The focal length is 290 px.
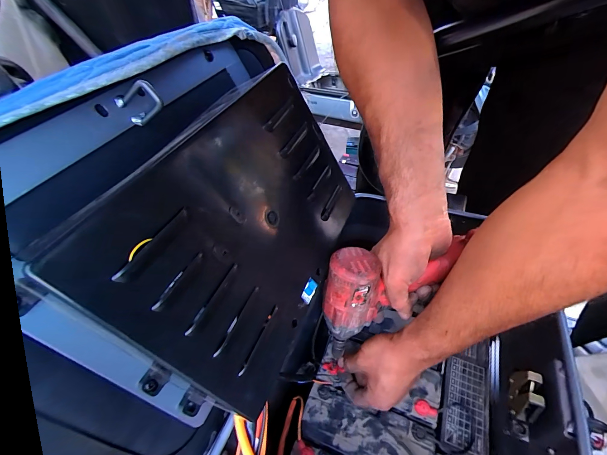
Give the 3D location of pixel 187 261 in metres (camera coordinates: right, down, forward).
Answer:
(-0.081, 0.023, 0.201)

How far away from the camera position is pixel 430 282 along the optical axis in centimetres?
35.5

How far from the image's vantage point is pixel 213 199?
0.721 ft

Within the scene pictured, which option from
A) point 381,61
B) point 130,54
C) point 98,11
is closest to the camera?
point 130,54

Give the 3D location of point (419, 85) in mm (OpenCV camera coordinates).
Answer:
(118, -145, 295)

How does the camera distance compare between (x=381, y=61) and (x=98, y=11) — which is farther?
(x=98, y=11)

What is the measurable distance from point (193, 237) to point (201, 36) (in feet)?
0.734

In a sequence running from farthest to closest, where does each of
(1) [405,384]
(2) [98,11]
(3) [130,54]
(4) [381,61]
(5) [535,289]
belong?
(2) [98,11], (1) [405,384], (4) [381,61], (3) [130,54], (5) [535,289]

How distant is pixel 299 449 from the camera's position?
1.240ft

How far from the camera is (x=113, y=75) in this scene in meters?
0.229

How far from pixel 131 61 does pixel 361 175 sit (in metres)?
0.374

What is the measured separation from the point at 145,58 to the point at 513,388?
497mm

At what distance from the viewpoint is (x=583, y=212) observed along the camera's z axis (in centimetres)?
19.8

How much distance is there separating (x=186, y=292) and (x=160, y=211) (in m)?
0.057

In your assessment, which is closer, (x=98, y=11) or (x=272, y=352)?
(x=272, y=352)

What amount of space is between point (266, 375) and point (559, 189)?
27.3 cm

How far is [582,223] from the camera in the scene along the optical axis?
19.6cm

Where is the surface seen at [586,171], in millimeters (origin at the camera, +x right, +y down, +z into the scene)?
(197, -39, 201)

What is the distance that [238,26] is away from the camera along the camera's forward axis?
1.134 ft

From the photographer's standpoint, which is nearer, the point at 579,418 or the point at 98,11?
the point at 579,418

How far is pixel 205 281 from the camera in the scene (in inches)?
8.30

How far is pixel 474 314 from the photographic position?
0.268m

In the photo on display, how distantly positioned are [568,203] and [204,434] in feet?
1.181
